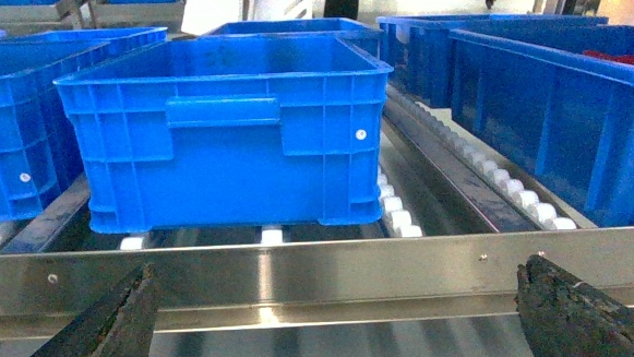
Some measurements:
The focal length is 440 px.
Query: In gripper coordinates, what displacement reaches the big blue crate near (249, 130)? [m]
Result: 0.056 m left, then 0.104 m down, then 0.312 m forward
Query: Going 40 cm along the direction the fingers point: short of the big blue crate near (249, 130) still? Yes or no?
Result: no
